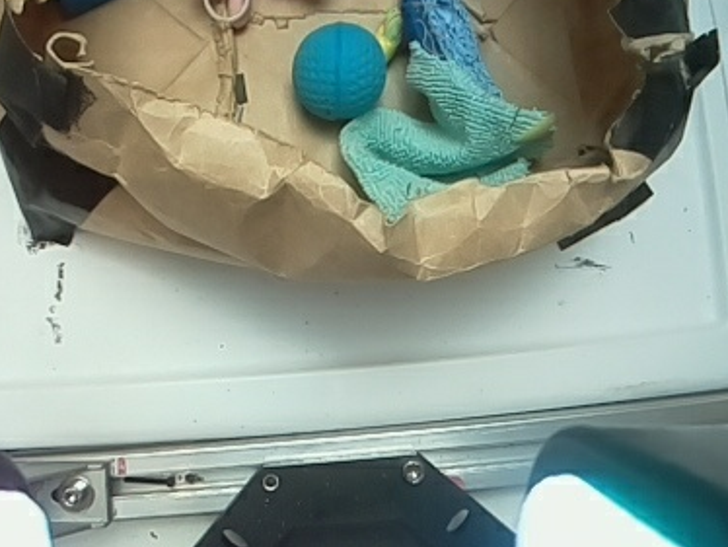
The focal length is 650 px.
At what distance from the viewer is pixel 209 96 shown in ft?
0.900

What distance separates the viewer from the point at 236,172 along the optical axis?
179 mm

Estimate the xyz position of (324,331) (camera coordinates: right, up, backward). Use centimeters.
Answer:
(-1.7, -2.6, -28.4)

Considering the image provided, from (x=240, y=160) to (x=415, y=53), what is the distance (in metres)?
0.124

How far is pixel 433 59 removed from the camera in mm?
267

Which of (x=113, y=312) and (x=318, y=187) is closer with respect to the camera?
(x=318, y=187)

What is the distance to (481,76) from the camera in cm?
27.1

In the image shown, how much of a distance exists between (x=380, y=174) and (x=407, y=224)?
0.221 ft

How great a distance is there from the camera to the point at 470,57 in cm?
27.1

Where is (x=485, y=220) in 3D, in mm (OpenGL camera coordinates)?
(37, 16, -200)

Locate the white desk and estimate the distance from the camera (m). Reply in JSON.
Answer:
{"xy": [314, 341], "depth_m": 0.284}

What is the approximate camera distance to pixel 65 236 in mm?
269

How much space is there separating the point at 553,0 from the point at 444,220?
16.0 centimetres

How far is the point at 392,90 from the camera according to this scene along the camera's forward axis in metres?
0.282

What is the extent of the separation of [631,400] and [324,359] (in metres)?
0.141

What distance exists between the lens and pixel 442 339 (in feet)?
0.959

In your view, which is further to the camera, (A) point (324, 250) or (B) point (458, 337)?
(B) point (458, 337)
